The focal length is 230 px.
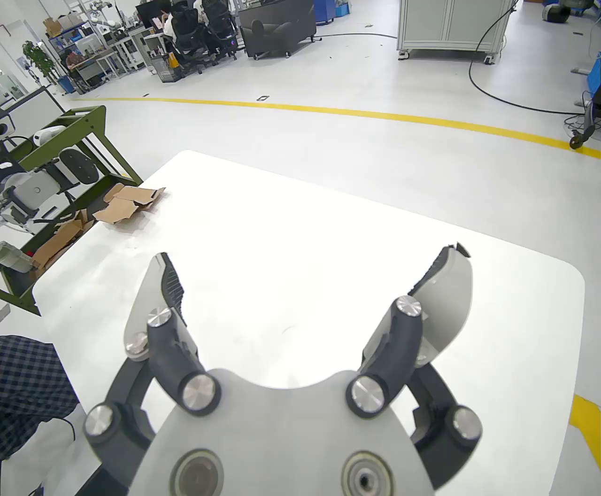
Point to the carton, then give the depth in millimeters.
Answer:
(129, 204), 588 millimeters

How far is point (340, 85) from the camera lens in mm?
2002

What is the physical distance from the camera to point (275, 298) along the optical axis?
0.383m

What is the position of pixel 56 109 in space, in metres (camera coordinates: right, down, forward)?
(-1.254, -0.664, 1.078)

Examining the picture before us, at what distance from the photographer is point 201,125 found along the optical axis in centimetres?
210.4

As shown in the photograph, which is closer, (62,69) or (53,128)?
(53,128)

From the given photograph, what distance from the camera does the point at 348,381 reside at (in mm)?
59

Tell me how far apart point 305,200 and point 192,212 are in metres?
0.287

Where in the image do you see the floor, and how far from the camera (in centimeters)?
[375,155], 140.0 centimeters

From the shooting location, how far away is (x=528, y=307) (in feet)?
0.921

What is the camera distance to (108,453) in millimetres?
50

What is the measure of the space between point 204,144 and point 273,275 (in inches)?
71.88

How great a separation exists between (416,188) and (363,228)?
96.7 centimetres

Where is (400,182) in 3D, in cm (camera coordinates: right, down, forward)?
(60.1, -29.8, 124.1)

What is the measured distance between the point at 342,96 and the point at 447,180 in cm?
119.6

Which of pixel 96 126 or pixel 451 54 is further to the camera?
pixel 451 54

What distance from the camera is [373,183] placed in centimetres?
126.4

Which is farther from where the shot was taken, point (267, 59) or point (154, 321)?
point (267, 59)

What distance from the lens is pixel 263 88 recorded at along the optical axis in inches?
90.99
